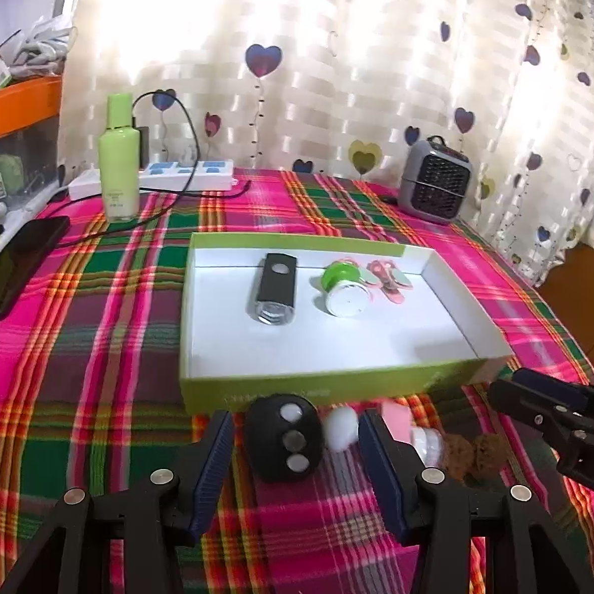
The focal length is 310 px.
In a Cartesian frame with y pointing up over the image, would subtracting the y of the black flashlight located at (275,289) from the y of the green bottle located at (120,157) give a positive or negative number?
(1) positive (2) negative
Answer:
1
Suppose the camera were aimed squarely at the green bottle located at (120,157). Which way, right or left, should it pan to center the black flashlight located at (275,289)?
(1) left (2) right
Answer:
2
From the camera's view, is the claim 'the black flashlight located at (275,289) is not right of the green bottle located at (120,157)' mistaken?
(1) no (2) yes
Answer:
2
